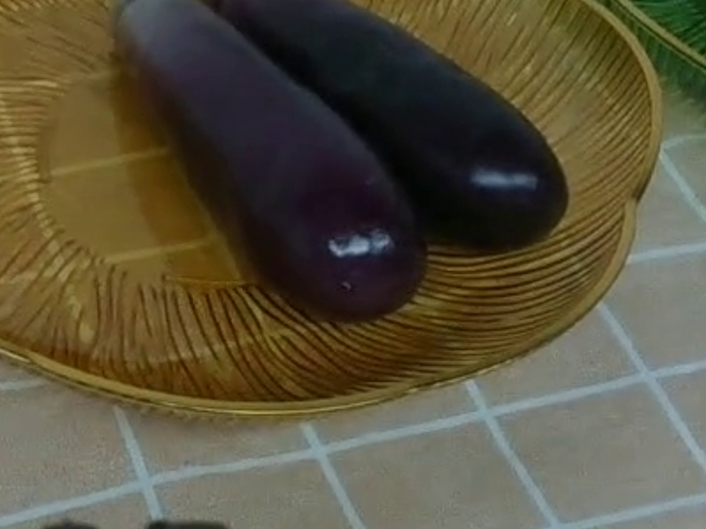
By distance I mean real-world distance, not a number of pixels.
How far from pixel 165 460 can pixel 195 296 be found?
0.056m

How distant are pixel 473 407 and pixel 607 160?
0.278ft

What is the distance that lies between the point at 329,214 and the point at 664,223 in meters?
0.118

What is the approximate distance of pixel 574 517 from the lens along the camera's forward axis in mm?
414

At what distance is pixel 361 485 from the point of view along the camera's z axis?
16.16 inches

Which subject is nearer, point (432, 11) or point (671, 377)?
point (671, 377)

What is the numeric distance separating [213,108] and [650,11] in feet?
0.551

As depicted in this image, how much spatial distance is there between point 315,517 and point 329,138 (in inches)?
4.01

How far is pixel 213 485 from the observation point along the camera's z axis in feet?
1.320

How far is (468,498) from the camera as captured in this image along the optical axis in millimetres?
412

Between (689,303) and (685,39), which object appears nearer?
(689,303)

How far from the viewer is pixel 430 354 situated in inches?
16.94

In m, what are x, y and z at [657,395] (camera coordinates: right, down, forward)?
(0.080, 0.035, 0.445)

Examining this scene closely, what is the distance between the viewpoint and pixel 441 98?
0.444 m

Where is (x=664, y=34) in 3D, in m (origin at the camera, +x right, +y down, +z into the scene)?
(0.090, -0.068, 0.489)

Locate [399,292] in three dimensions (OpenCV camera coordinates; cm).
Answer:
(1.2, 0.7, 42.2)

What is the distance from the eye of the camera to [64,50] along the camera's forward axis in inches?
19.74

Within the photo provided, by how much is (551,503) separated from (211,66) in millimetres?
153

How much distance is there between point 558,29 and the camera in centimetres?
50.0

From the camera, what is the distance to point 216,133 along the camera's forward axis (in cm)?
44.5
